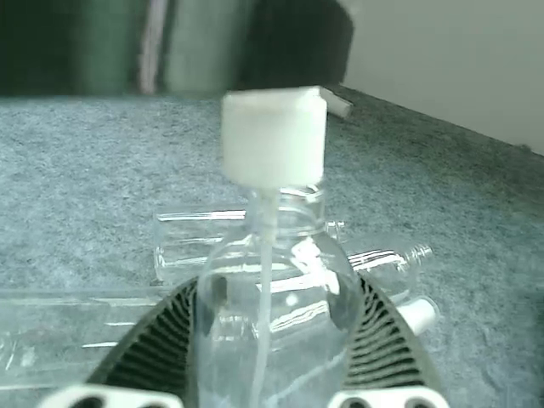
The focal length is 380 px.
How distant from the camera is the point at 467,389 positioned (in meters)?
0.193

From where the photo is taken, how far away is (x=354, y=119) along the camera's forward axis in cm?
39.1

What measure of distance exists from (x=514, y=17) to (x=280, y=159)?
1.191 feet

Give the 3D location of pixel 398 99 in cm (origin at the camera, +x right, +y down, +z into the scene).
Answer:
(12.8, -11.6, 42.3)

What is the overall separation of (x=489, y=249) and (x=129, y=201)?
0.828 feet

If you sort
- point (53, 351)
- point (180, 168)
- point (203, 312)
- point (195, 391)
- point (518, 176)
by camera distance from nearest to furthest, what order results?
1. point (195, 391)
2. point (203, 312)
3. point (53, 351)
4. point (180, 168)
5. point (518, 176)

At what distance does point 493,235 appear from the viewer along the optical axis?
0.281 meters

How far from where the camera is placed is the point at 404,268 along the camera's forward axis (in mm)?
248

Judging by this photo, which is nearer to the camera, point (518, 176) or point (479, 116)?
point (518, 176)

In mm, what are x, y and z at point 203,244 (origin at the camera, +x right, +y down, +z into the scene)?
(-50, 25, 244)

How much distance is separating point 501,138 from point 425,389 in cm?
38.1

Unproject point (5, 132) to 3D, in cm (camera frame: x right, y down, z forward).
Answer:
(-22.3, -5.9, 30.9)

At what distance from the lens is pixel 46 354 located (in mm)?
183

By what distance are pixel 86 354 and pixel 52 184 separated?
139 millimetres

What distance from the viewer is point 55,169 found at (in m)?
0.282

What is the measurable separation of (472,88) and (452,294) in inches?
9.37

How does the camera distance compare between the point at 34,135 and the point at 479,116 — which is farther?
the point at 479,116

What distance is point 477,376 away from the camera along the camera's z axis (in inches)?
7.82

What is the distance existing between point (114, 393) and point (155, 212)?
200mm

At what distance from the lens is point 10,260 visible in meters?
0.219

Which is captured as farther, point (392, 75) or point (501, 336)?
point (392, 75)

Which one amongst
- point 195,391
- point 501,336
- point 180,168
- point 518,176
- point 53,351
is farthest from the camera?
point 518,176

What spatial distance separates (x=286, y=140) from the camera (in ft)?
0.254
